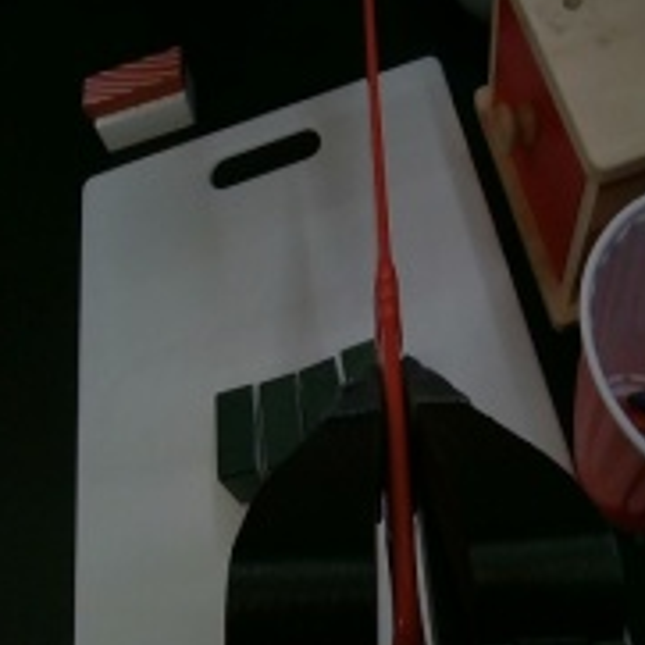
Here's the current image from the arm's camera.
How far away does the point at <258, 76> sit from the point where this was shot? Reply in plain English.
The point at <258, 76> has a depth from the camera of 16.9 in.
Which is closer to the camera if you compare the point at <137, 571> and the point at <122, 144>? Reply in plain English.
Measured from the camera, the closer of the point at <137, 571> and the point at <122, 144> is the point at <137, 571>.
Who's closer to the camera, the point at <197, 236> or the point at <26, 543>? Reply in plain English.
Of the point at <197, 236> and the point at <26, 543>, nearest the camera position is the point at <26, 543>.
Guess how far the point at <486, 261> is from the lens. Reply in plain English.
The distance from the camera to the point at <486, 261> comes out to 13.1 in.
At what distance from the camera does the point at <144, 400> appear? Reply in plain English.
The point at <144, 400> appears at a camera distance of 13.4 in.
